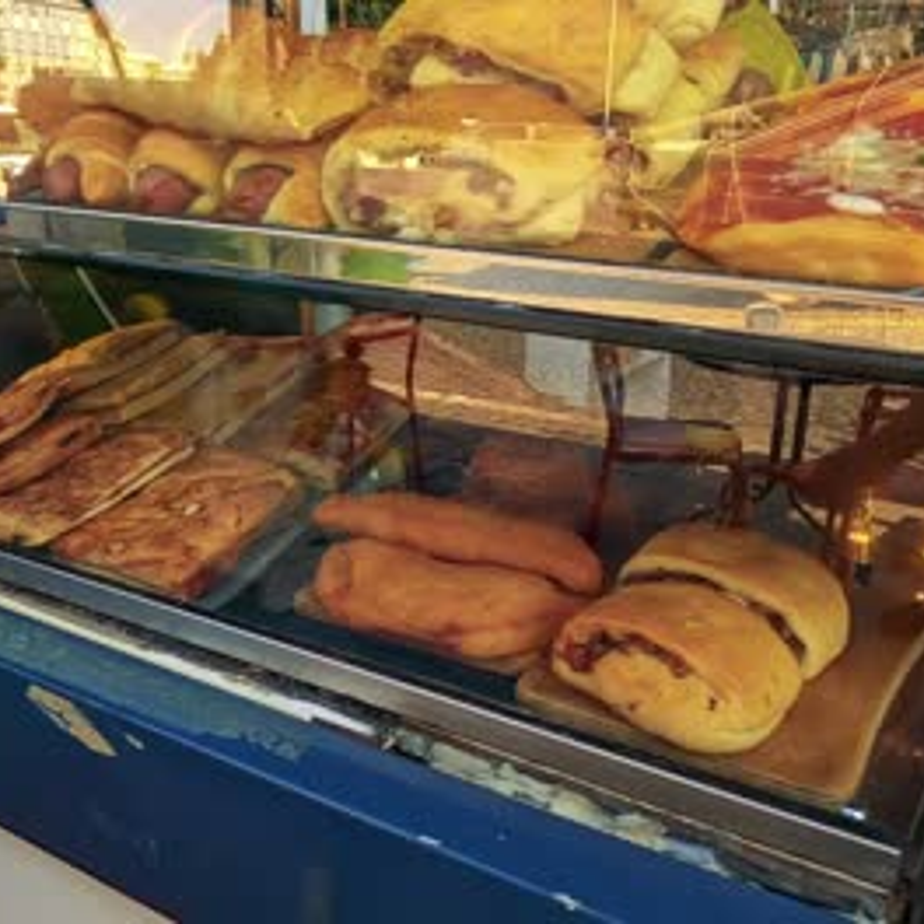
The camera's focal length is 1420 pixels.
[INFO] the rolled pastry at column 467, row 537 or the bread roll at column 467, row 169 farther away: The rolled pastry
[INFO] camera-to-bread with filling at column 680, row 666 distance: 0.72 m
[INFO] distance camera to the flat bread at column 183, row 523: 0.98 m
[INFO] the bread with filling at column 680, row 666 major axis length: 0.13 m
